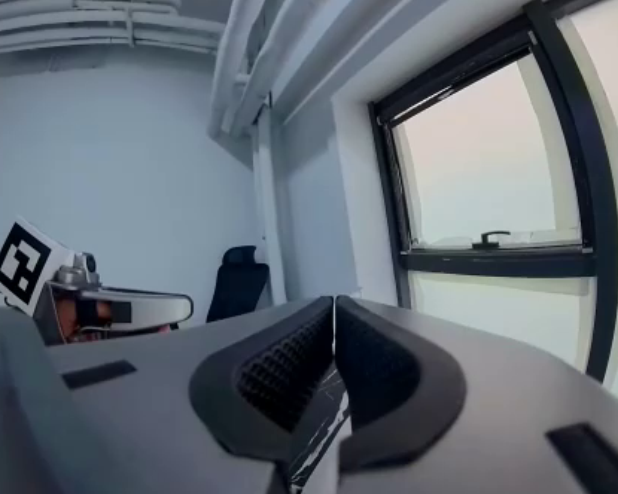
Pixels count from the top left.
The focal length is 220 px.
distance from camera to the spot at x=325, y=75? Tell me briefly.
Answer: Measured from the camera, the spot at x=325, y=75 is 38.8 inches away.
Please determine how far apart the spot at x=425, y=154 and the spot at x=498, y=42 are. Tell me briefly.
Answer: The spot at x=425, y=154 and the spot at x=498, y=42 sit about 23.7 inches from each other.
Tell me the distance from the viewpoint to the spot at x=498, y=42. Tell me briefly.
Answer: The range from the camera to the spot at x=498, y=42 is 16.5 inches.
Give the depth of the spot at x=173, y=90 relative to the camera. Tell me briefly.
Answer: The spot at x=173, y=90 is at a depth of 60.3 inches.
